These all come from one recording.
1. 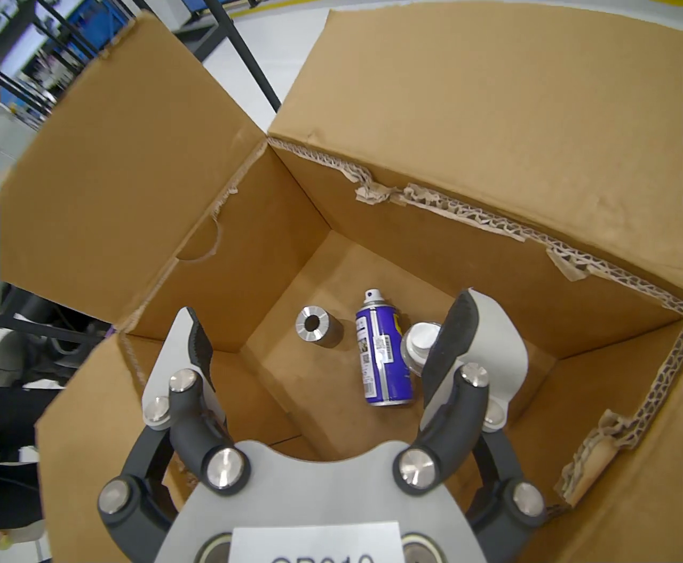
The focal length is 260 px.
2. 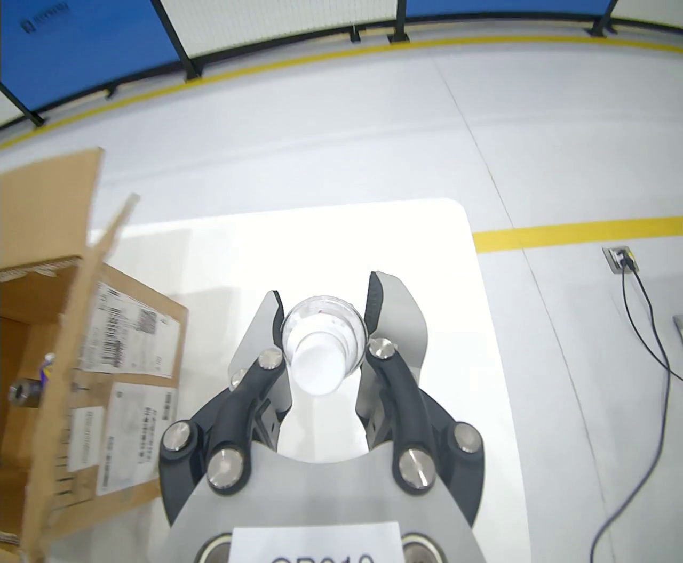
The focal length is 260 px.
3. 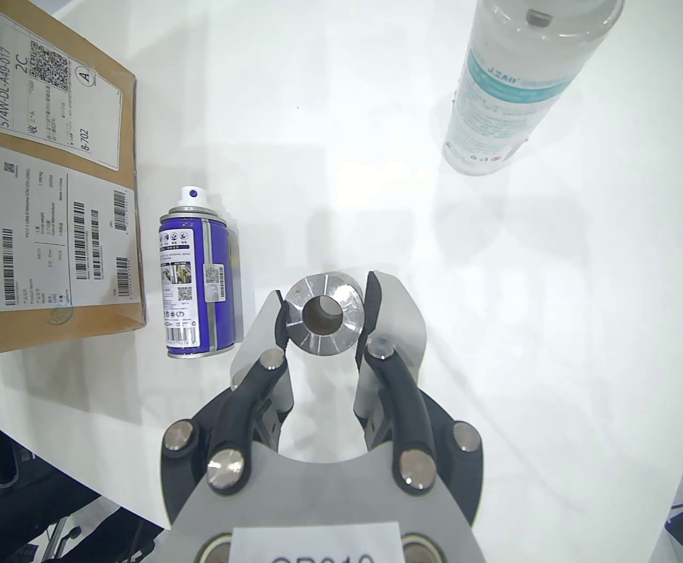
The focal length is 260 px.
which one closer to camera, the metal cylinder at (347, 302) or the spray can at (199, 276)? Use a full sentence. Of the spray can at (199, 276) and the metal cylinder at (347, 302), the one nearer the lens is the metal cylinder.
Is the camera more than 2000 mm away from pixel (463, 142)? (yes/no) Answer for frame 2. no
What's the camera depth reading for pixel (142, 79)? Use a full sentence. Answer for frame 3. The depth at pixel (142, 79) is 222 mm.
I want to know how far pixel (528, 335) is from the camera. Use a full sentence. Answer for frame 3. The distance from the camera to pixel (528, 335) is 149 mm.
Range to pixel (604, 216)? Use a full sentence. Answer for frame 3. From the lens, pixel (604, 216) is about 136 mm away.
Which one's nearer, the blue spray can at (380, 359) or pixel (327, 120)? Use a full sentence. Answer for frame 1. Comparing how far the blue spray can at (380, 359) and pixel (327, 120) are from the camera, the nearer is pixel (327, 120).
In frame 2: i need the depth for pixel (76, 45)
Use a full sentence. The depth at pixel (76, 45) is 1532 mm.
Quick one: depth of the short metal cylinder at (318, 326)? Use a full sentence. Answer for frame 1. From where the picture was taken, the short metal cylinder at (318, 326) is about 260 mm away.
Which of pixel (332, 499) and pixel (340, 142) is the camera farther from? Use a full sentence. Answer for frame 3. Comparing how far pixel (332, 499) and pixel (340, 142) are from the camera, the farther is pixel (340, 142).
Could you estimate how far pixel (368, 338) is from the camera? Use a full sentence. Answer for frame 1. The depth of pixel (368, 338) is 241 mm.
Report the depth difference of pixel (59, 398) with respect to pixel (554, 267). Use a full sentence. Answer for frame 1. Seen from the camera, pixel (59, 398) lies further off than pixel (554, 267) by about 81 mm.
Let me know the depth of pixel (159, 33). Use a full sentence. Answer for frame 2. In camera coordinates, pixel (159, 33) has a depth of 1610 mm.
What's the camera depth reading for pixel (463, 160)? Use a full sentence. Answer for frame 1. Pixel (463, 160) lies at roughly 140 mm from the camera.
